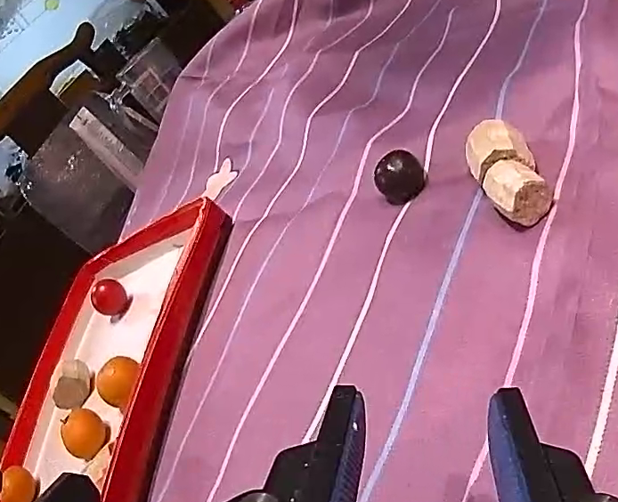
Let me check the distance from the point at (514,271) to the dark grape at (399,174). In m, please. 0.096 m
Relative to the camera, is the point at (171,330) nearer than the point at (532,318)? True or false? false
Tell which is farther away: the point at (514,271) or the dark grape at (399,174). the dark grape at (399,174)
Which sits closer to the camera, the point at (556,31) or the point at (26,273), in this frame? the point at (556,31)
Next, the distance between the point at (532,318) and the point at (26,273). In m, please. 1.285 m
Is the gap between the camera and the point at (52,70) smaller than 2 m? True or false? true
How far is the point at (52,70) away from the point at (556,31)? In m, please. 0.895 m
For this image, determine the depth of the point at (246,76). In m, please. 0.553 m
